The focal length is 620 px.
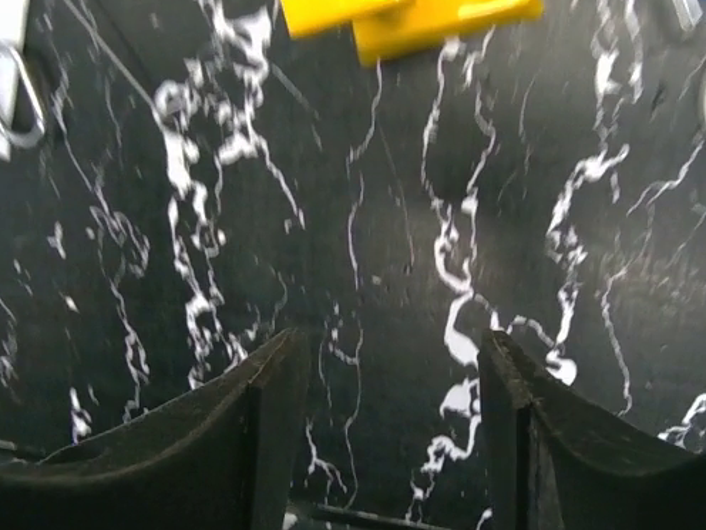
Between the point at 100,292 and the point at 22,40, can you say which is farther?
the point at 100,292

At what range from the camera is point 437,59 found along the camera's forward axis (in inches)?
10.35

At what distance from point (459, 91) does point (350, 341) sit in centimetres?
13.0

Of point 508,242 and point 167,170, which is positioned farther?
point 167,170

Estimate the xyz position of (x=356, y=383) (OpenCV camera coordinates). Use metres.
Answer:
(0.003, 0.060, 0.315)

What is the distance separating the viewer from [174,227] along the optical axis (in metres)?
0.318

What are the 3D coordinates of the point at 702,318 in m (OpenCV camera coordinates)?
(0.157, 0.024, 0.261)

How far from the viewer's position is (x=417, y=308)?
0.295 m

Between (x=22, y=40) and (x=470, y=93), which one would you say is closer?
(x=470, y=93)

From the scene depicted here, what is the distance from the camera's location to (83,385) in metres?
0.359

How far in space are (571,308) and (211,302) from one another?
0.179 m

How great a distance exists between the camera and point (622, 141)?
0.251 meters

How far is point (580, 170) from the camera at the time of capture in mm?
259

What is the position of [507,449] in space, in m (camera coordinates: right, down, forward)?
(0.025, 0.030, 0.097)

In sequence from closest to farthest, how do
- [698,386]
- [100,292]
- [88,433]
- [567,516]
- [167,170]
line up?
1. [567,516]
2. [698,386]
3. [167,170]
4. [100,292]
5. [88,433]

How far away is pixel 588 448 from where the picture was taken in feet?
0.236

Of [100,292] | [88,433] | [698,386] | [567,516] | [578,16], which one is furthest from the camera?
[88,433]

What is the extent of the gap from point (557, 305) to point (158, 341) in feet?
0.677

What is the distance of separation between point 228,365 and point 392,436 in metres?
0.093

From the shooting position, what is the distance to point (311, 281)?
0.306 m

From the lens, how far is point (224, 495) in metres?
0.085

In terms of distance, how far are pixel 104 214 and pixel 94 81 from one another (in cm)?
6.4

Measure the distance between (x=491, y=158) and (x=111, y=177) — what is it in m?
0.187
